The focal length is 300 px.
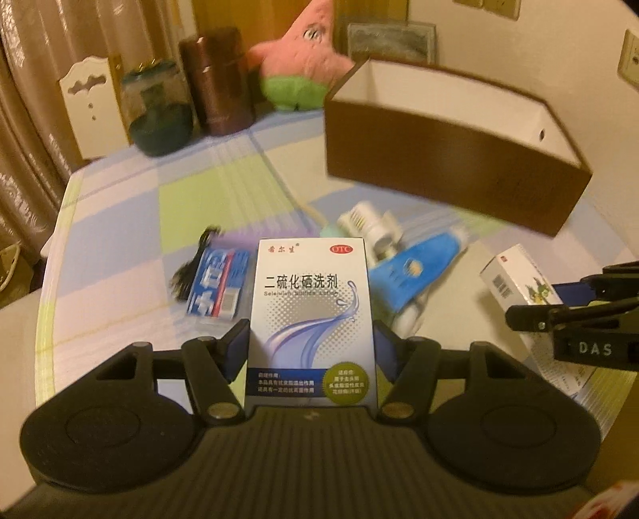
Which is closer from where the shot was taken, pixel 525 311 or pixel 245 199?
pixel 525 311

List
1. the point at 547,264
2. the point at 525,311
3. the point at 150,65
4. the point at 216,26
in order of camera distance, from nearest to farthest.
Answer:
the point at 525,311 < the point at 547,264 < the point at 150,65 < the point at 216,26

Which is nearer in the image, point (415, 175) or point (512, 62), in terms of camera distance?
point (415, 175)

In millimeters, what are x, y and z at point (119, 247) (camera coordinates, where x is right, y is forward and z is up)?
(-255, 337, 8)

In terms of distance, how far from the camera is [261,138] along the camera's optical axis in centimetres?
47.9

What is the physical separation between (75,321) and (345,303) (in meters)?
0.326

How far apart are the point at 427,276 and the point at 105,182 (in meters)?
0.531

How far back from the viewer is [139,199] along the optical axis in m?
0.396

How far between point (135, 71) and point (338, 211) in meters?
0.410

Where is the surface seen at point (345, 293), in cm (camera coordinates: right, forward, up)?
(1.7, 14.9, -2.0)

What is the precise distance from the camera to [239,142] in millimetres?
478

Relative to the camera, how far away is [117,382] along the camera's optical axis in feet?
0.204

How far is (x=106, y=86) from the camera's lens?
683mm

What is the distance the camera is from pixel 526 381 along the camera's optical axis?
61mm

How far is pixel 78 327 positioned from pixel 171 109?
381mm

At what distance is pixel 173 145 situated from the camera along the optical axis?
463 millimetres

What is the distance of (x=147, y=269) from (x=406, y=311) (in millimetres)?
285

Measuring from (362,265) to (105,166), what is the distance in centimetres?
56.6

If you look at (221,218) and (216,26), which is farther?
(216,26)

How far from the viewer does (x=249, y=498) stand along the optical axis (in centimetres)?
3.6

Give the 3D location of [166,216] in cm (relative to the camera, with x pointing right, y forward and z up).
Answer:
(-19.6, 36.8, 5.0)

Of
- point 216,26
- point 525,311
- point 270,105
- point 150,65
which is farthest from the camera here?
point 270,105

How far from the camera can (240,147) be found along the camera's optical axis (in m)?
0.466
